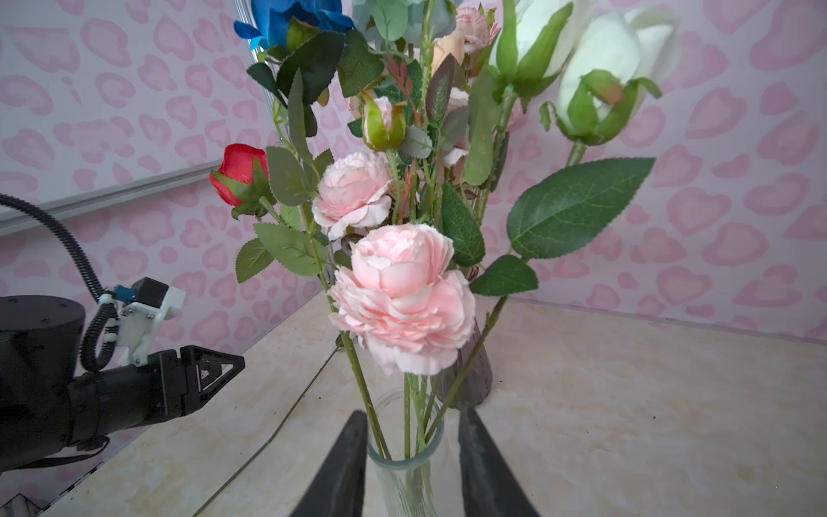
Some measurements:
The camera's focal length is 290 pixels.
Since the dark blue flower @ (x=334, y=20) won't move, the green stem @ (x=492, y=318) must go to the left in the image to meet it.
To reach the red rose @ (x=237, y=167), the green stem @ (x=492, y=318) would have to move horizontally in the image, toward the left.
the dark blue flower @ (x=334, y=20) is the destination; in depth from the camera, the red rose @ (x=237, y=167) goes closer
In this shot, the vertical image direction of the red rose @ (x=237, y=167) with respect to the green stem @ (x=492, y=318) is up.
